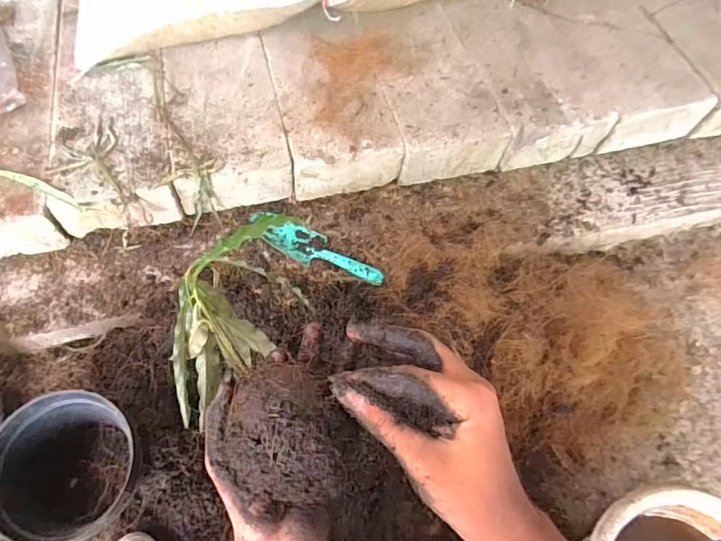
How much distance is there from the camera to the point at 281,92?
86.6 cm

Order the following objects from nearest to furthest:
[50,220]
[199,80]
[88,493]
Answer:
[88,493] → [50,220] → [199,80]

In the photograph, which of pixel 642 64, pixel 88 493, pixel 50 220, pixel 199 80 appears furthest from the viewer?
pixel 642 64

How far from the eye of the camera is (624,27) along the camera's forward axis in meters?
1.004

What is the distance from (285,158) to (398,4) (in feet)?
1.465

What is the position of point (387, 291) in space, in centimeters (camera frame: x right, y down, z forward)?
(4.2, 3.6, 80.3)

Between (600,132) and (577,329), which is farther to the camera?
(600,132)

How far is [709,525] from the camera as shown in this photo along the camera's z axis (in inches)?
24.50

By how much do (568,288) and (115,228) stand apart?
0.773 metres

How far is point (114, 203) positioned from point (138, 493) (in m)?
0.455

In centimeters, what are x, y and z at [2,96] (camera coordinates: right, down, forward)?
(-66.3, -32.2, 79.1)

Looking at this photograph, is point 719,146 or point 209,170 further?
point 719,146

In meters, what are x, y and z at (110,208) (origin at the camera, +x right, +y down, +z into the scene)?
(-0.424, -0.105, 0.740)

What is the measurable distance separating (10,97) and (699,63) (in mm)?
1298

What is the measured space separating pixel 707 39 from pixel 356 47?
0.693m

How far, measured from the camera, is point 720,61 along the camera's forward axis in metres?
0.962

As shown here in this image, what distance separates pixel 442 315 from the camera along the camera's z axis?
788mm

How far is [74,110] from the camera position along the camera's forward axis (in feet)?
2.647

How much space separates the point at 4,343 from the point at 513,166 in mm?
958

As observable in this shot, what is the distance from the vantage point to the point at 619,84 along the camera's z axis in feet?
3.041

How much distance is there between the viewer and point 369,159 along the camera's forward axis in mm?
818

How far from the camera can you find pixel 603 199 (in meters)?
0.924

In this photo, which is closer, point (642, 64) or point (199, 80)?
point (199, 80)
